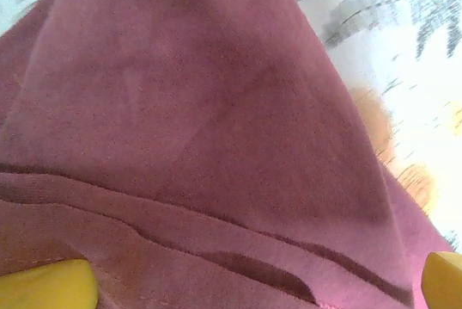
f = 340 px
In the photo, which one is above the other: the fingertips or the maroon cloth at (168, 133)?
the maroon cloth at (168, 133)
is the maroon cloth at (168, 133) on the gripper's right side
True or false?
false
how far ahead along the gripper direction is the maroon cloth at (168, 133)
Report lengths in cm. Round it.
about 3 centimeters
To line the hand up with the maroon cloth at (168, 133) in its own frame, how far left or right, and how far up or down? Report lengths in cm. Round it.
left 3 centimeters and up 3 centimeters
